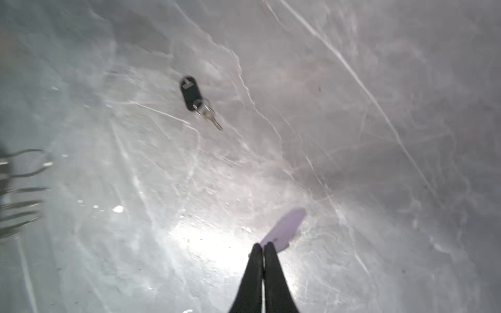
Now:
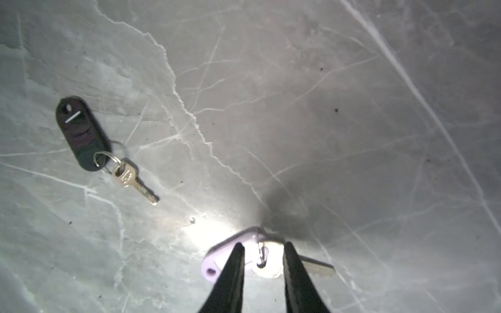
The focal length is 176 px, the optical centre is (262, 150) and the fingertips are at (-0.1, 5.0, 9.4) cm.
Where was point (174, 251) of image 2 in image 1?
[225, 159]
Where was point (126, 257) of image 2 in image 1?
[197, 161]
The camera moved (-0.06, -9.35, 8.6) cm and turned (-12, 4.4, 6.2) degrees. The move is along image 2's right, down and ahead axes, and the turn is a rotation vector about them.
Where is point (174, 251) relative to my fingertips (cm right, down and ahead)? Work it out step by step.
Match in image 1: (225, 159)
Lens distortion: small
With the camera's turn undone = (225, 159) rotated by (12, -4.4, -6.2) degrees = (209, 127)
Shift in y = 127 - 251 = -124 px
Pixels from centre = 127 - 150 = -23 px
Depth = (focal length * move down - pixels from centre * move ahead) / shift = (176 * (-9.35) - (-23) * 8.6) / (-124) = (-1645.6 - (-197.8)) / (-124) = -1447.8 / (-124) = 11.7 cm
Right of the camera ~ -5.9 cm
Down from the camera ~ 6.3 cm
Offset = (right, down, depth) - fingertips = (-5.9, 6.3, 11.7) - (-0.1, 5.0, 9.4) = (-5.8, 1.3, 2.3) cm
If I closed now, would that point be between the fingertips? no
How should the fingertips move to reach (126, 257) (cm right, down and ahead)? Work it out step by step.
Match in image 1: (197, 161)
Lens distortion: small
With the camera's turn undone = (197, 161) rotated by (12, -4.4, -6.2) degrees = (180, 132)
Shift in y = 132 - 257 = -125 px
Pixels from centre = 132 - 150 = -18 px
Depth = (focal length * move down - pixels from centre * move ahead) / shift = (176 * (-9.35) - (-18) * 8.6) / (-125) = (-1645.6 - (-154.8)) / (-125) = -1490.8 / (-125) = 11.9 cm
Right of the camera ~ -9.3 cm
Down from the camera ~ 6.8 cm
Offset = (right, down, depth) - fingertips = (-9.3, 6.8, 11.9) - (-0.1, 5.0, 9.4) = (-9.2, 1.8, 2.5) cm
If I closed now, would that point be between the fingertips? no
